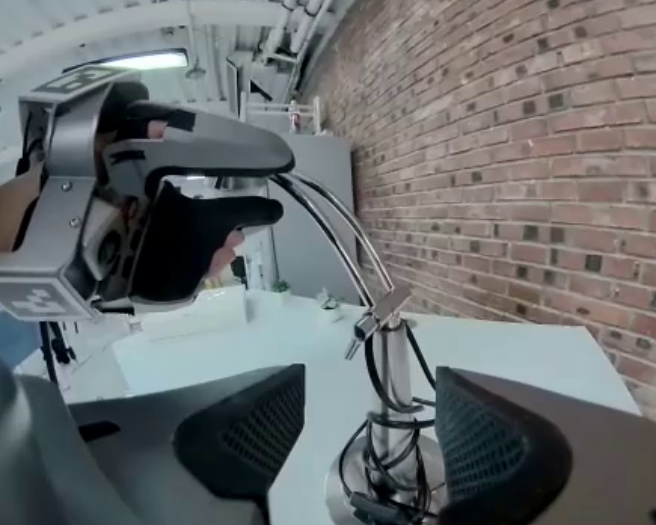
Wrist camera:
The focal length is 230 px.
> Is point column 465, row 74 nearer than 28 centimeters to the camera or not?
No
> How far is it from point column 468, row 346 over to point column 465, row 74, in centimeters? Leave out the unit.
86.8
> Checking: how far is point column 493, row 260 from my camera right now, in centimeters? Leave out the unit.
62.3
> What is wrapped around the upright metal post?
A black cable is wrapped around the metal post.
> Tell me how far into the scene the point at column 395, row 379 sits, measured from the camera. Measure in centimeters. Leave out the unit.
13.9
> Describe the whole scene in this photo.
A metal stand with curved tubes rises from a white table, next to a brick wall. A hand-held gripper device reaches in from the left, and two dark textured gripper fingers show at the bottom. Pipes and a bright light are visible up at the ceiling.
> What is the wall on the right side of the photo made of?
The wall on the right is made of reddish brick.
